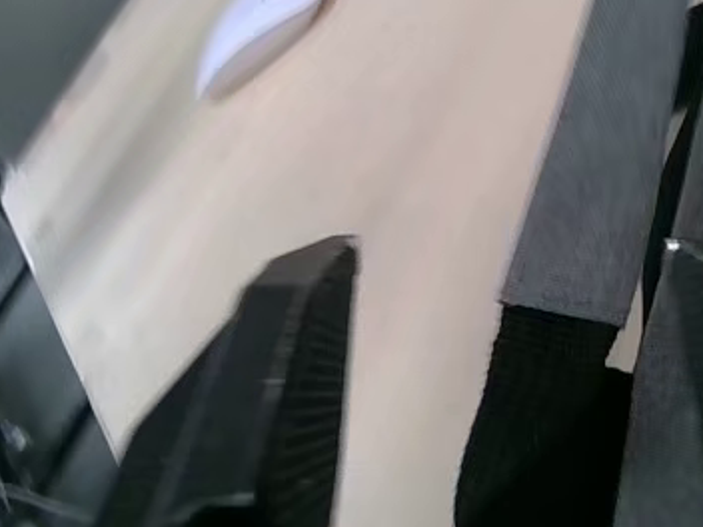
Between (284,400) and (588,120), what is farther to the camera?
(588,120)

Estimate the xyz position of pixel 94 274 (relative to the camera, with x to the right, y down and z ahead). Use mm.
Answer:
(-144, 5, 469)

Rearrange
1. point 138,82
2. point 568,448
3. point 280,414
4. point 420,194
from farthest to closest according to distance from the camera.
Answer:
point 138,82, point 420,194, point 568,448, point 280,414

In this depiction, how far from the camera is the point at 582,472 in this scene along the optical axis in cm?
11.2

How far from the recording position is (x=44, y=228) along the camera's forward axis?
0.58m

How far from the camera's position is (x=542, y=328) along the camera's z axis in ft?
0.38

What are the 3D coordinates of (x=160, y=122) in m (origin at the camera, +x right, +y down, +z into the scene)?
(-0.118, -0.089, 0.502)

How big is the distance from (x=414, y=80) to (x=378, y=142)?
0.03 meters

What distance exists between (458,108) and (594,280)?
0.17 meters

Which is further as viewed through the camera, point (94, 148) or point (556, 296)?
point (94, 148)

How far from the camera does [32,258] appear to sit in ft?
1.86

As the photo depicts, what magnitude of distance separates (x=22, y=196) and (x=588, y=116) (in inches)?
24.99

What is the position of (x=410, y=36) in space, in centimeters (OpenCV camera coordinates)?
(2.5, -9.6, 32.6)

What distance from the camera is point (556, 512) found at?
0.369 feet

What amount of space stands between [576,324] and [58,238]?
491 mm

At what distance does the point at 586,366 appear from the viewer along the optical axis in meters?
0.11

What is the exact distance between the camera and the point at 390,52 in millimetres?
332

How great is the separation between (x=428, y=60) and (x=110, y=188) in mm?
279

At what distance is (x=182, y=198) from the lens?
0.42 meters

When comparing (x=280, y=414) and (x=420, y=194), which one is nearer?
(x=280, y=414)

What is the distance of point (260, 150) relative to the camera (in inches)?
15.04

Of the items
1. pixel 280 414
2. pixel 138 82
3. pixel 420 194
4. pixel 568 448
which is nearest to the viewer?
pixel 280 414

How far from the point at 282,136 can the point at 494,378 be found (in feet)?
0.89
